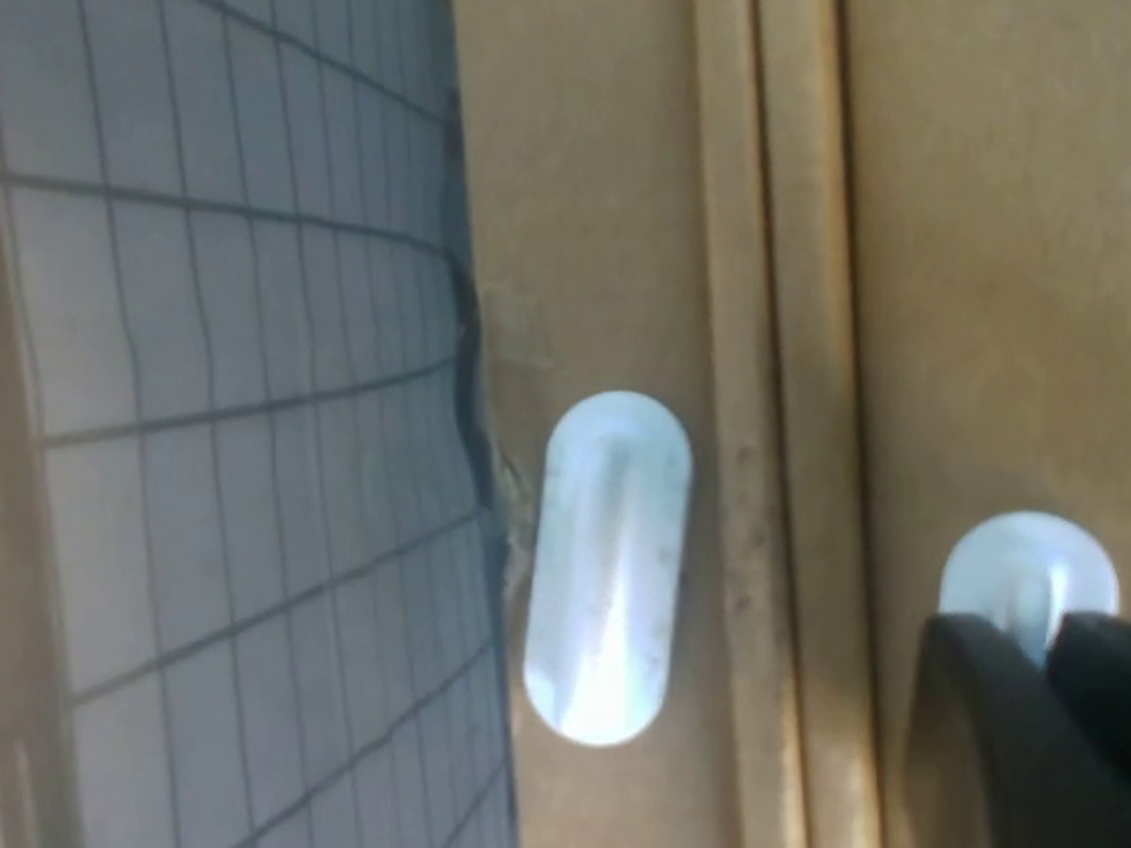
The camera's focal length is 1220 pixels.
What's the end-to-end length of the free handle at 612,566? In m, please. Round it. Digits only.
0.04
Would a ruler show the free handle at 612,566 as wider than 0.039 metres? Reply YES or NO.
NO.
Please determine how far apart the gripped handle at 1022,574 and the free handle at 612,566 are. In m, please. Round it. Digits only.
0.04
